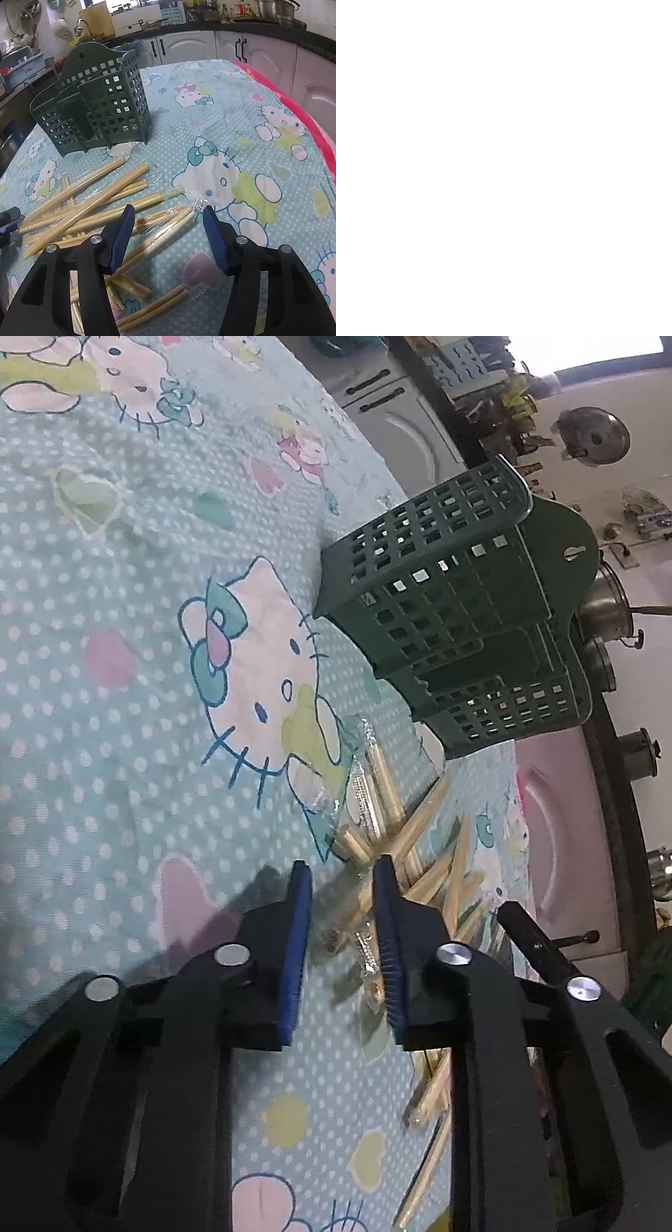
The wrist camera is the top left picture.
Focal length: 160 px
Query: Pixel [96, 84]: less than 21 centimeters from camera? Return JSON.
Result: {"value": true}
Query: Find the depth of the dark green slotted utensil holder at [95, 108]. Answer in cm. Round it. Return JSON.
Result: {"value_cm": 18}
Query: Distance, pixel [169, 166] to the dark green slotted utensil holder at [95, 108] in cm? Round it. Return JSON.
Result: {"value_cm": 12}
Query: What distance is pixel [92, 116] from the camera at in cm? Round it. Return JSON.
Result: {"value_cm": 19}
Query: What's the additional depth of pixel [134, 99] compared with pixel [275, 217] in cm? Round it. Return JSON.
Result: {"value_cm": 6}
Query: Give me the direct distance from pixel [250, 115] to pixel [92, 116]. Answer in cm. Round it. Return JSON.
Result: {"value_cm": 23}
